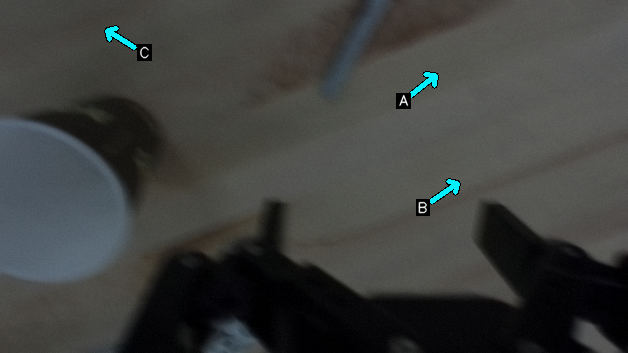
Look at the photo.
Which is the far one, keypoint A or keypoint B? That's keypoint B.
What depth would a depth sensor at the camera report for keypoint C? Looks like 24.1 centimeters.
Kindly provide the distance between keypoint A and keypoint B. ~10.0 centimeters
